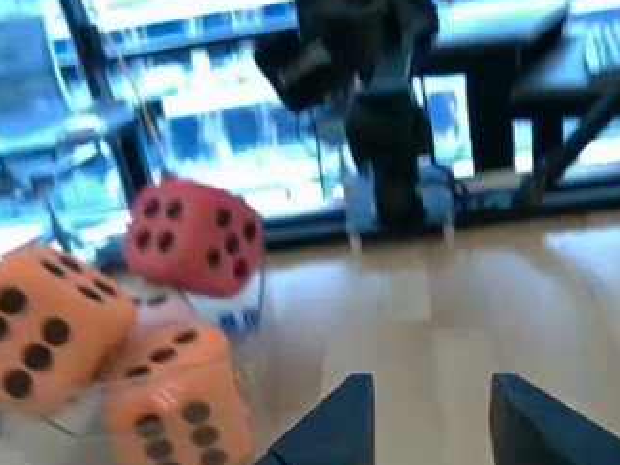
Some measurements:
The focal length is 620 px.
which way to nudge the arm for the dice at (161, 412), left or right
Options: right | left
left
Teleop check: in the wrist view, should I jog up or down to line up with the dice at (161, 412), and how far?
Options: 142 mm down | 142 mm up
142 mm down
I'd like the distance from the camera to the dice at (161, 412).
Options: 377 mm | 251 mm | 566 mm | 850 mm
377 mm
